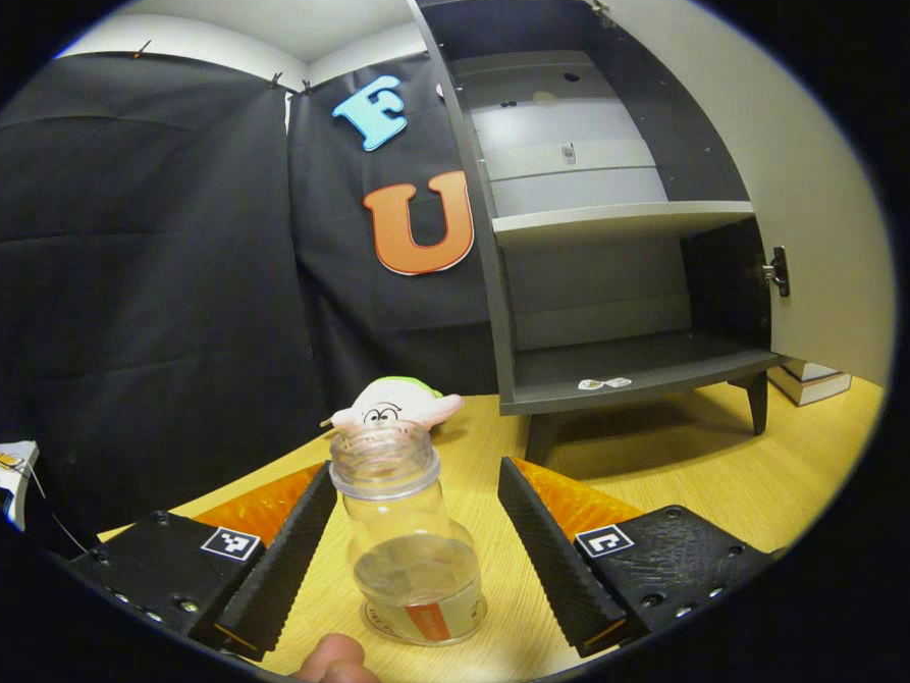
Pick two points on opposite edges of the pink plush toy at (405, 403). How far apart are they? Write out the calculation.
Real span ≈ 18.5 cm
Opposite edges: (352, 405), (462, 401)
Span in pixels = √((462 − 352)² + (405 − 401)²) = 110 px
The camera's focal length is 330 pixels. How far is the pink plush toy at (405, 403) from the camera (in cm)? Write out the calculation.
Distance from the camera = focal length × real span ÷ span in pixels = 330 × 18.5 ÷ 110 = 55.5 cm
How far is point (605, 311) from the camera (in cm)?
49.1
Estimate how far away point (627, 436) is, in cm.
37.0
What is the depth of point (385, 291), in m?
0.838
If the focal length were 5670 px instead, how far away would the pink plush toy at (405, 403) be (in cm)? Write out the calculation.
Distance from the camera = focal length × real span ÷ span in pixels = 5670 × 18.5 ÷ 110 = 953.6 cm
